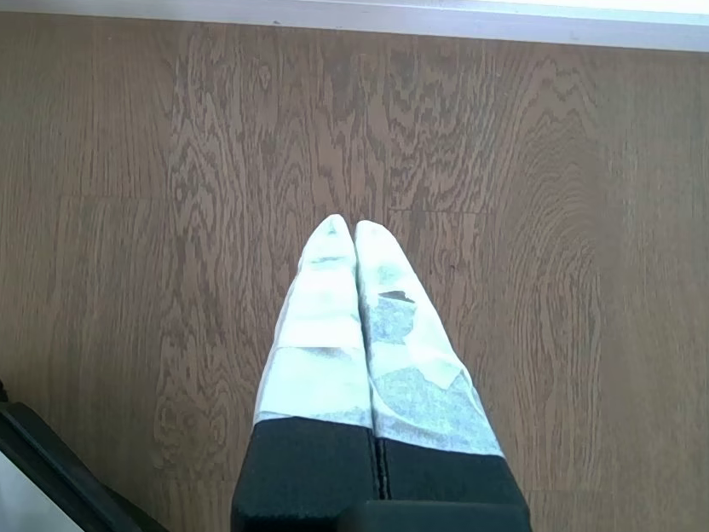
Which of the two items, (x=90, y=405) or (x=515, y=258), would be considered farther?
(x=515, y=258)

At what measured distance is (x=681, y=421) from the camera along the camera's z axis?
2.283 feet

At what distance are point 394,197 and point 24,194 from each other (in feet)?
1.445

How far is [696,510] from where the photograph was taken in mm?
690

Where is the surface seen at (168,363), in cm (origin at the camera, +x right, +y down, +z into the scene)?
(-21.7, 11.3, 61.8)

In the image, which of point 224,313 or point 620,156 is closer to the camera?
point 224,313

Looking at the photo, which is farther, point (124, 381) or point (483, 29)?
point (483, 29)

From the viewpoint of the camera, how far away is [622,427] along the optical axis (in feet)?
2.245

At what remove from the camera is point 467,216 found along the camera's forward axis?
0.676 metres

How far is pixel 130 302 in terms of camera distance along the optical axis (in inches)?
24.35

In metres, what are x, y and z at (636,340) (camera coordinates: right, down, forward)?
(0.335, 0.090, 0.694)

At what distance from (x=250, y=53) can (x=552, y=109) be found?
0.378 metres

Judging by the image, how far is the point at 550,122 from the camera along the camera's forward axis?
2.293 feet

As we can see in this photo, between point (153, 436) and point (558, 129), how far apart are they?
1.996 feet

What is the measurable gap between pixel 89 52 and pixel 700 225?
2.554ft

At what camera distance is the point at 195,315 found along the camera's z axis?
0.627 meters

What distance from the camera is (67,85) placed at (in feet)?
2.065

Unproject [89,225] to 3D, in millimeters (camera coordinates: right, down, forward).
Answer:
(-313, -48, 619)

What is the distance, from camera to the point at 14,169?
613 mm

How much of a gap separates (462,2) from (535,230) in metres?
0.279

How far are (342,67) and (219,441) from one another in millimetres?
469
